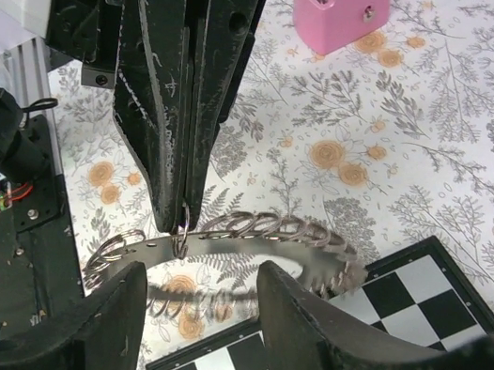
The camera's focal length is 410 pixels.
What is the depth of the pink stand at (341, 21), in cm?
53.5
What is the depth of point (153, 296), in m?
0.468
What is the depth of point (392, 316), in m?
0.372
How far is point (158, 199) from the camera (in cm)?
15.9
